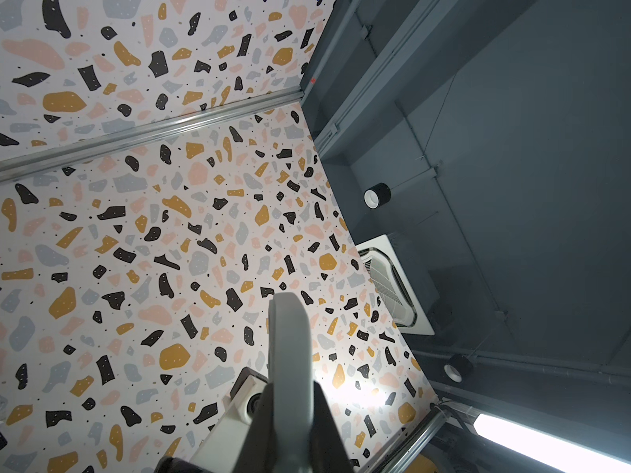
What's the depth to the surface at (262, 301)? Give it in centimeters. Approximately 72.5 centimeters.
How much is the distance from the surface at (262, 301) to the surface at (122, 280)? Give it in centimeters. Approximately 34.4 centimeters.
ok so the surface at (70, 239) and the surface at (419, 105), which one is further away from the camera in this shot The surface at (419, 105).
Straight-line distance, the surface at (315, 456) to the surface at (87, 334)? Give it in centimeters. Approximately 68.7 centimeters.
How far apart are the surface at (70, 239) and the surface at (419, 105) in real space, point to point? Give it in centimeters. Approximately 276.1 centimeters.
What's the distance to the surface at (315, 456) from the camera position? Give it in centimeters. Approximately 6.2 centimeters.
